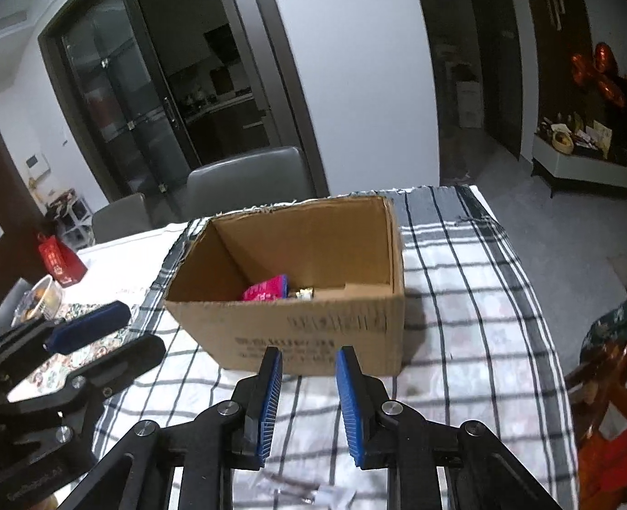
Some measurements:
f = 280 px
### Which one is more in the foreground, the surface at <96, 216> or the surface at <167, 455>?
Looking at the surface at <96, 216> and the surface at <167, 455>, what sits nearer the lens is the surface at <167, 455>.

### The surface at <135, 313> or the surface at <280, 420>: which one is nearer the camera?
Depth-wise, of the surface at <135, 313> and the surface at <280, 420>, the nearer is the surface at <280, 420>.

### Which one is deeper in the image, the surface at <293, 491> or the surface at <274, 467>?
Of the two, the surface at <274, 467> and the surface at <293, 491>, the farther is the surface at <274, 467>.

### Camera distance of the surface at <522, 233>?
Measured from the camera, the surface at <522, 233> is 54.0 inches away.

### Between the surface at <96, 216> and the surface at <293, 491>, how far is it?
From the surface at <293, 491> to the surface at <96, 216> it is 43.7 inches.

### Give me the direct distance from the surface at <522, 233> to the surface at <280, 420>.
A string stretched from the surface at <522, 233> to the surface at <280, 420> would measure 68.6 inches.

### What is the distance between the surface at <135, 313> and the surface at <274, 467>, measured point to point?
A straight line from the surface at <135, 313> to the surface at <274, 467> would be 17.0 inches long.

